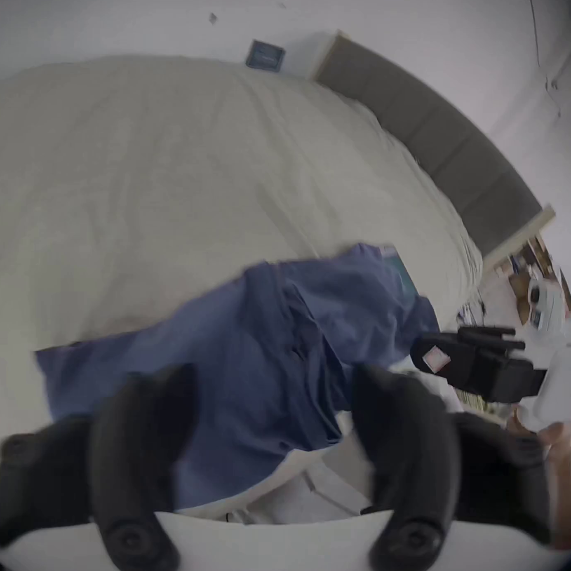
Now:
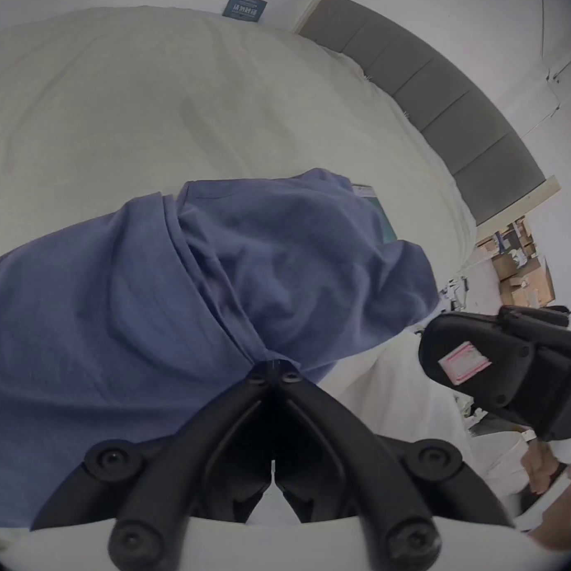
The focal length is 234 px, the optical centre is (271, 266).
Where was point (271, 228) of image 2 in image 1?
[338, 292]
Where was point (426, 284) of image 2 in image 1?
[430, 320]
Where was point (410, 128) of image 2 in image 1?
[421, 174]
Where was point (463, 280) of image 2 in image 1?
[480, 304]
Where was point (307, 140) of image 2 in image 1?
[345, 211]
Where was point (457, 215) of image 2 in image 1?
[464, 251]
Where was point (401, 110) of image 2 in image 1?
[414, 158]
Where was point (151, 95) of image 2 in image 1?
[231, 179]
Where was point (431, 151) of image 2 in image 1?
[441, 194]
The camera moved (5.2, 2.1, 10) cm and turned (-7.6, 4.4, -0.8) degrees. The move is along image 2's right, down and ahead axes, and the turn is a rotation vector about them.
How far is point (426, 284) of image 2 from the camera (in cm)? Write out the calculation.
Match in image 1: (430, 320)
Lens distortion: too large to triangulate
Depth by eye ≈ 14.3 cm
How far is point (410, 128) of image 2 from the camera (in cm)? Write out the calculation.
Match in image 1: (421, 174)
Lens distortion: too large to triangulate
Depth by eye ≈ 53.1 cm
